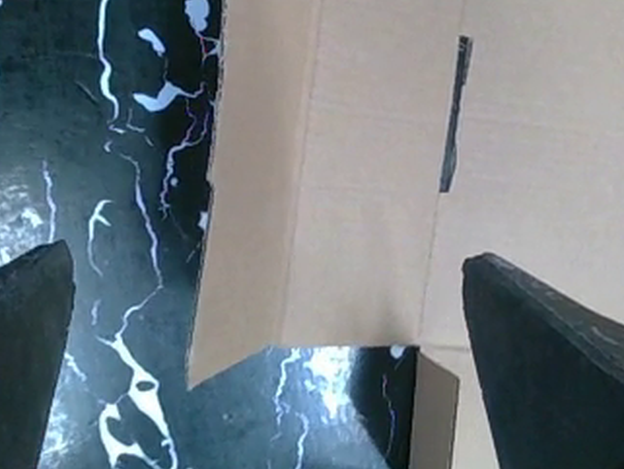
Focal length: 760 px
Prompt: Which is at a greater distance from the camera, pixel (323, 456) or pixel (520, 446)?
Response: Pixel (323, 456).

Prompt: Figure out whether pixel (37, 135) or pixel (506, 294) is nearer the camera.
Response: Pixel (506, 294).

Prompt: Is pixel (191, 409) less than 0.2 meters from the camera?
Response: No.

